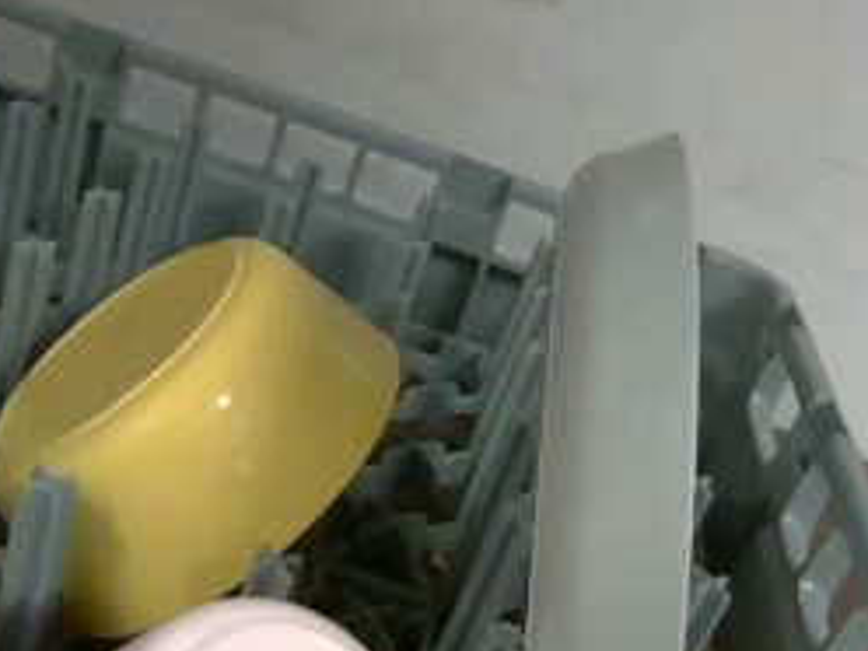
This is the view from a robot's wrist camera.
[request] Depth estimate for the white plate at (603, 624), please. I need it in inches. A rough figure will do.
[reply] 7 in
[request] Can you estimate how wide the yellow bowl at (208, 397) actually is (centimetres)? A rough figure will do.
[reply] 9 cm
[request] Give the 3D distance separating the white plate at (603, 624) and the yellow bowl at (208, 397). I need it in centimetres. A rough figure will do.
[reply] 13 cm
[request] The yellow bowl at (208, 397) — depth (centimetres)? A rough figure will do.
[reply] 27 cm
